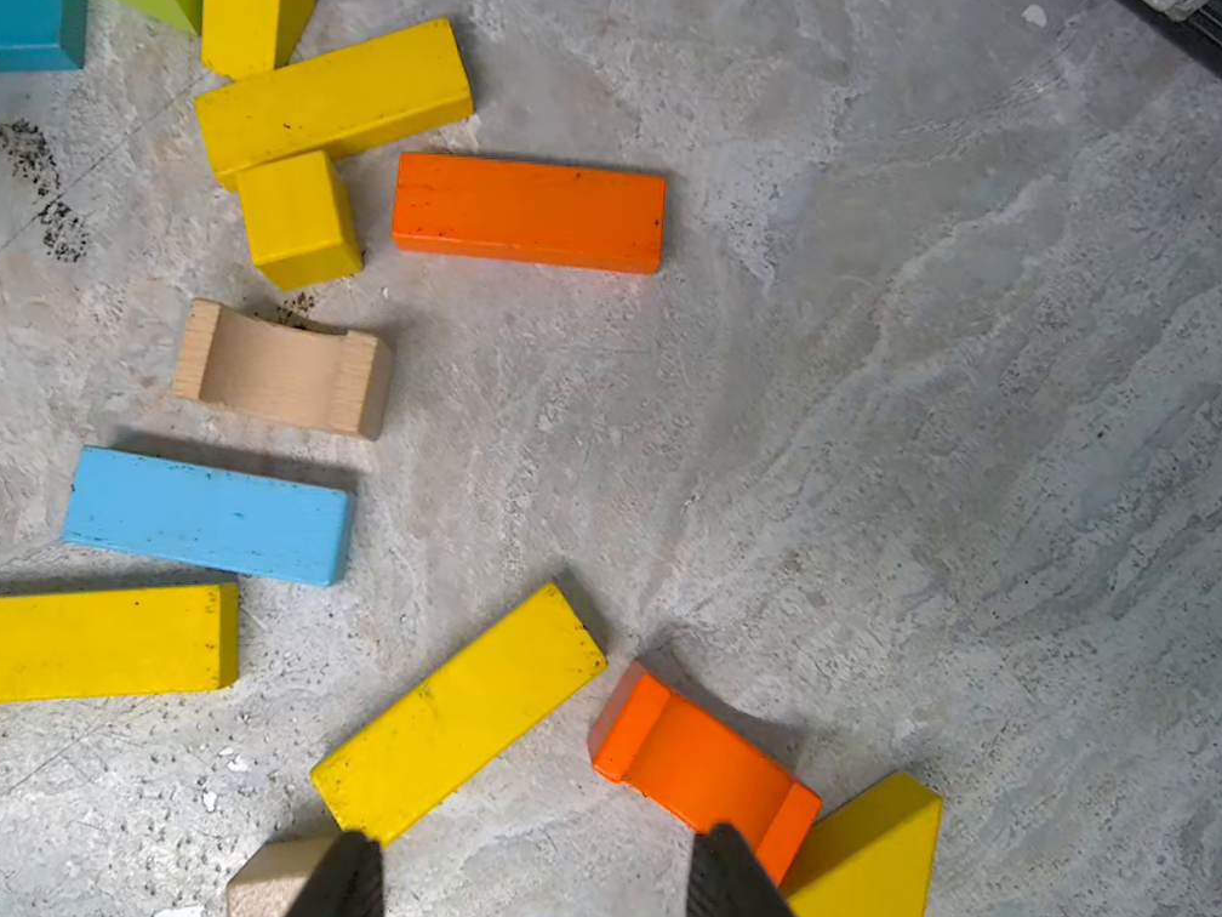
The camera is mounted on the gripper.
For the long yellow block located at (x=462, y=713) to get to the orange arch, it must be dragged across the image to the right.
Sliding the yellow wedge over to the long yellow block located at (x=462, y=713) would move it in the image in this vertical direction: up.
direction to move the yellow wedge to reach the long yellow block located at (x=462, y=713), left or right: left
